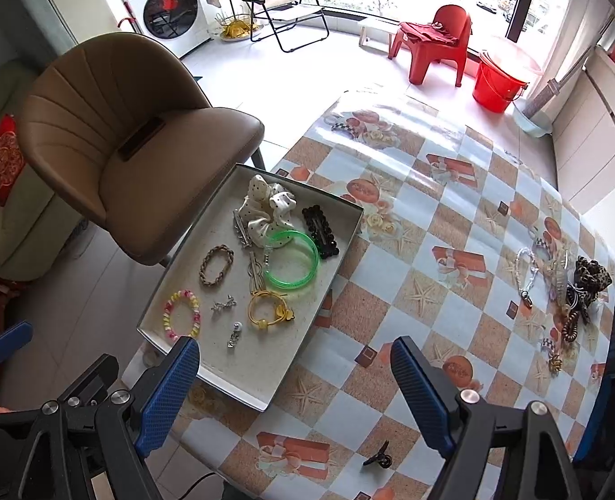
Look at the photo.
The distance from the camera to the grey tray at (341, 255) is 37.7 cm.
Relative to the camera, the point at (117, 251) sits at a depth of 104.1 cm.
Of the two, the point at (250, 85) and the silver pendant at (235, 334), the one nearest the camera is the silver pendant at (235, 334).
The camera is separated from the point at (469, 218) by 39.5 cm.
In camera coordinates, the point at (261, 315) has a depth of 34.9 cm.
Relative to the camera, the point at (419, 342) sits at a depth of 32.9 cm.
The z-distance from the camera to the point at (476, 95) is 129.8 cm.
